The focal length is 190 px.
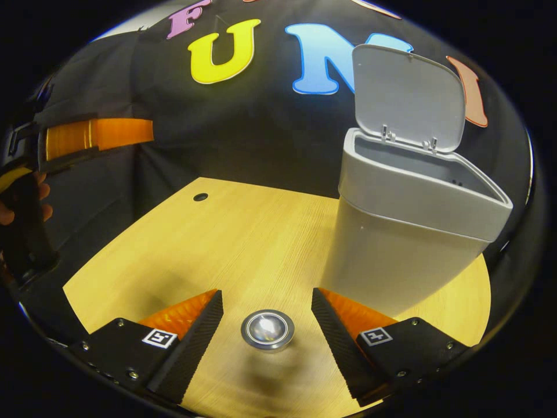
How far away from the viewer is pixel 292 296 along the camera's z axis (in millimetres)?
293

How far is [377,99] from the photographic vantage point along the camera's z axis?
0.202 metres

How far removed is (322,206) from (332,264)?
30.2 cm

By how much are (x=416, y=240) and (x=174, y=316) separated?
0.679 ft

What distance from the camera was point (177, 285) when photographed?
30.0 cm

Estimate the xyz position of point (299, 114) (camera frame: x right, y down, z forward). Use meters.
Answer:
(0.057, -0.277, 0.419)

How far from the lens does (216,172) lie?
2.163 feet

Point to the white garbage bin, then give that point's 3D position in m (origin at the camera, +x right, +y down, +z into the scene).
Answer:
[404, 238], at (0.119, 0.030, 0.144)

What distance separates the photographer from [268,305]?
27.7cm

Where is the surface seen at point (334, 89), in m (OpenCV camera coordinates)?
(0.138, -0.321, 0.336)

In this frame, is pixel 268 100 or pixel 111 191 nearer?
pixel 268 100

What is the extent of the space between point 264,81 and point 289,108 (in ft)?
0.372

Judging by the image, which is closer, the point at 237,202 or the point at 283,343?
the point at 283,343

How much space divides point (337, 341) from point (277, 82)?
0.544 metres

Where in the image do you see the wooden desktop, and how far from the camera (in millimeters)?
(218, 238), 421 millimeters

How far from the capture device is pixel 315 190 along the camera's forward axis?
1.854ft

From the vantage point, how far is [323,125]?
420mm

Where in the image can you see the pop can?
[267,331]

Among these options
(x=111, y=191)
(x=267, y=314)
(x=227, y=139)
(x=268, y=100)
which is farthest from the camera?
(x=111, y=191)

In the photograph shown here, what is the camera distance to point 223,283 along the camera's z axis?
31.6 centimetres
